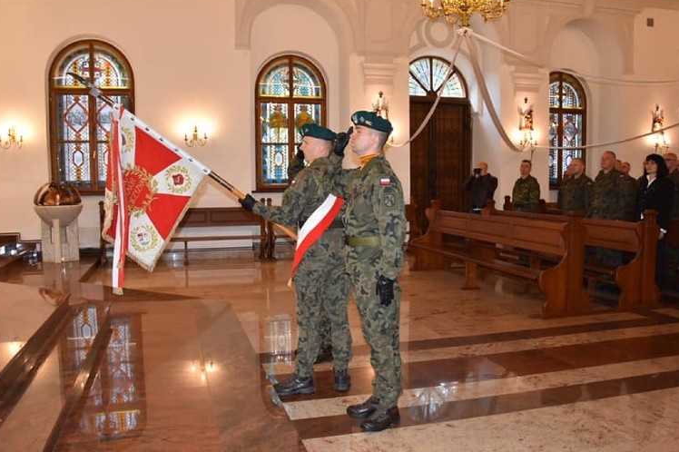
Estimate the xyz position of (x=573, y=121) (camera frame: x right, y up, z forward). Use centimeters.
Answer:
(466, 209, 1257)

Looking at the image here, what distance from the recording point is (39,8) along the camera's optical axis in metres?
9.11

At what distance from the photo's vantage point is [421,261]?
8.38 m

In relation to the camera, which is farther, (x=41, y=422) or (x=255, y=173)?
(x=255, y=173)

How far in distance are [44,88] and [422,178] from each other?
21.4ft

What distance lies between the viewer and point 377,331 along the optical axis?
10.4 feet

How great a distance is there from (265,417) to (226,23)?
25.6 ft

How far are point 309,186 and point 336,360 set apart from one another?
1057 millimetres

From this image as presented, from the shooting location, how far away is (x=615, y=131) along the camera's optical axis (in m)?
12.2

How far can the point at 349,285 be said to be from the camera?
3.70 metres

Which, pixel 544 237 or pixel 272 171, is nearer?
pixel 544 237

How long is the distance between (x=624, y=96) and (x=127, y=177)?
10.7 meters

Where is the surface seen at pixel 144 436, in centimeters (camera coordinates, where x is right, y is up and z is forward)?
(-93, -101, 300)

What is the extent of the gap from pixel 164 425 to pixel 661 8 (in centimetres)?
1262

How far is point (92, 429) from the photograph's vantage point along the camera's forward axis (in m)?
3.05

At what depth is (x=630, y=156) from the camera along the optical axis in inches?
484

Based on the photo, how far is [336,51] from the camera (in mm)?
10811

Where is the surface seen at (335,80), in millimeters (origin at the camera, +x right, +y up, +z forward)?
(-70, 2509, 10862)

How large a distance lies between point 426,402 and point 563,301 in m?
2.64

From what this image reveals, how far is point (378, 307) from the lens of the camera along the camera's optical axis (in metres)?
3.16

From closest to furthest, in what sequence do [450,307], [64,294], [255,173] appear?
[64,294]
[450,307]
[255,173]

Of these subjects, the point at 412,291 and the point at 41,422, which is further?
the point at 412,291

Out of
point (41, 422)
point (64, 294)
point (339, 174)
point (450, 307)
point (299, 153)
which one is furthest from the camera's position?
point (450, 307)
